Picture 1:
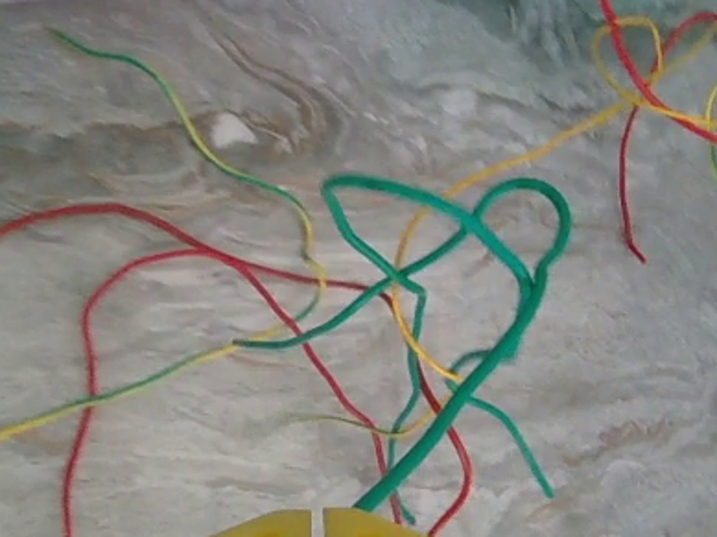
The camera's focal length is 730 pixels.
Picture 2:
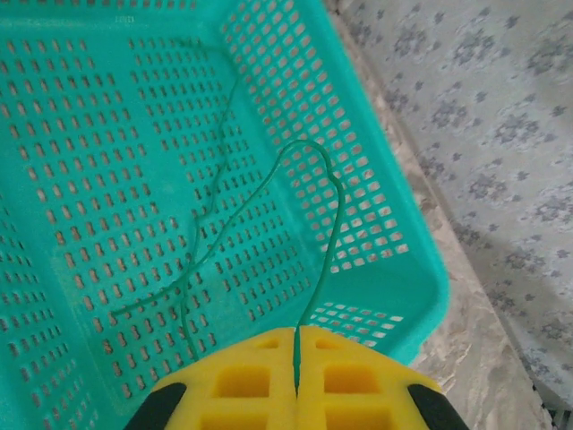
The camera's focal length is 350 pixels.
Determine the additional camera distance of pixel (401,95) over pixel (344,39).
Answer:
2.8 in
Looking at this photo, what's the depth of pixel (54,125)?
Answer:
9.4 in
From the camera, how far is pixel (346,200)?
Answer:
11.4 in
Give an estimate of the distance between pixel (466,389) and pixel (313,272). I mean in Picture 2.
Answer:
9.6 in
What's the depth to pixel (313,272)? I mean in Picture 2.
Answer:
12.7 in
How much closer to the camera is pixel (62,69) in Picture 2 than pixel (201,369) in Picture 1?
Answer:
3.0 in
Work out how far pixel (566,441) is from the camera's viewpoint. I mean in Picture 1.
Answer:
15.4 in
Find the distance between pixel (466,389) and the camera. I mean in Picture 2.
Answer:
15.7 in
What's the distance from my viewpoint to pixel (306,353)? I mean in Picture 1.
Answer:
13.7 in
